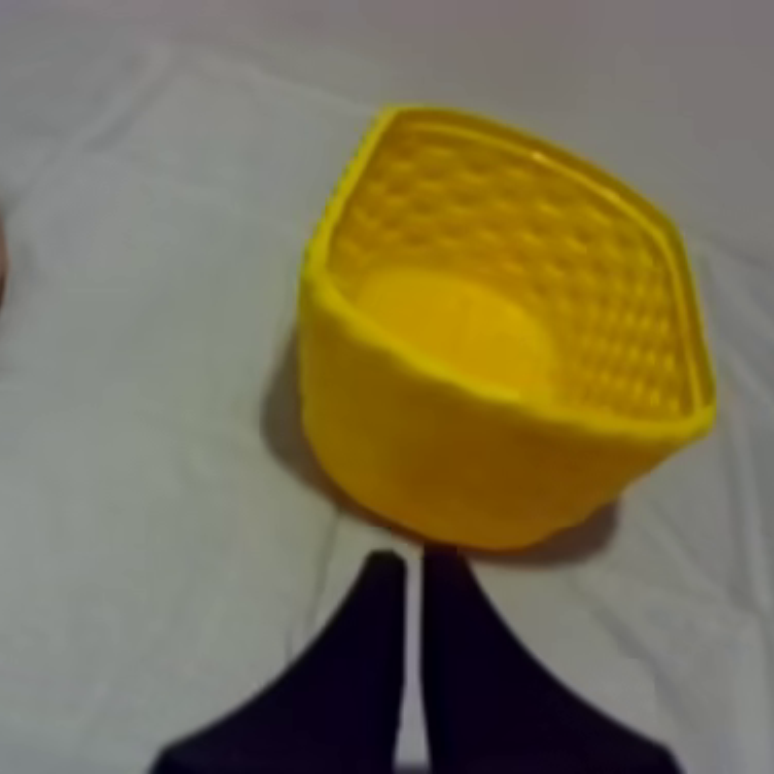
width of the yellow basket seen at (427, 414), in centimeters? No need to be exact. 16
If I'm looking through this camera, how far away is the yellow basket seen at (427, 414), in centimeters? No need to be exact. 29
